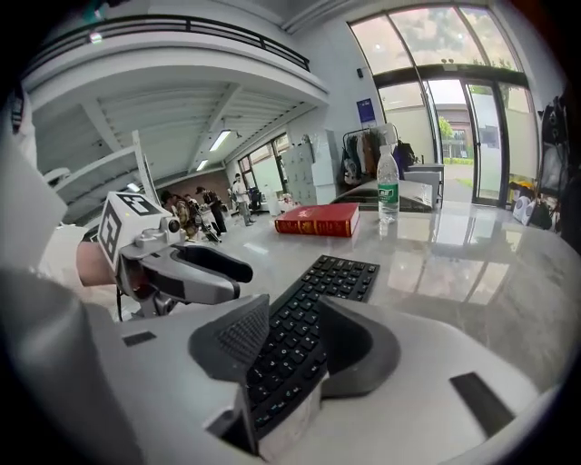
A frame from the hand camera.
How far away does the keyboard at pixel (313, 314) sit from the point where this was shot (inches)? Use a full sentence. From the lens, the keyboard at pixel (313, 314) is about 6.7 in away.
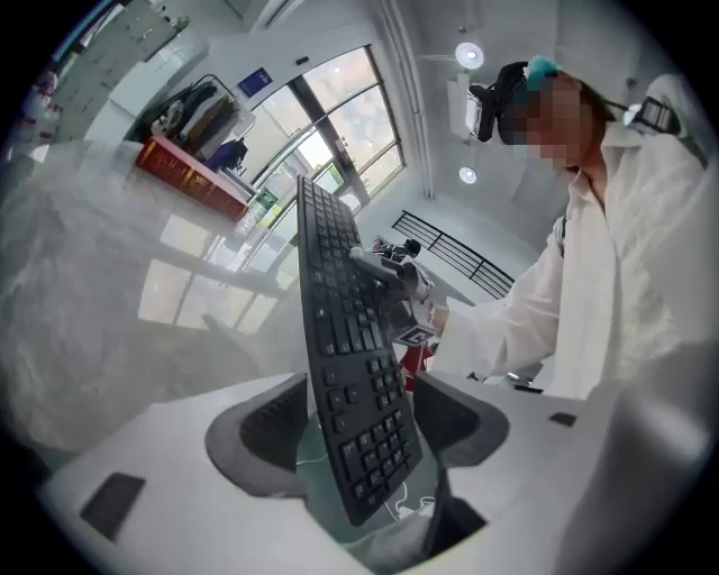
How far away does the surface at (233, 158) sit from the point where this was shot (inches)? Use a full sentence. From the lens, the surface at (233, 158) is about 64.2 in away.
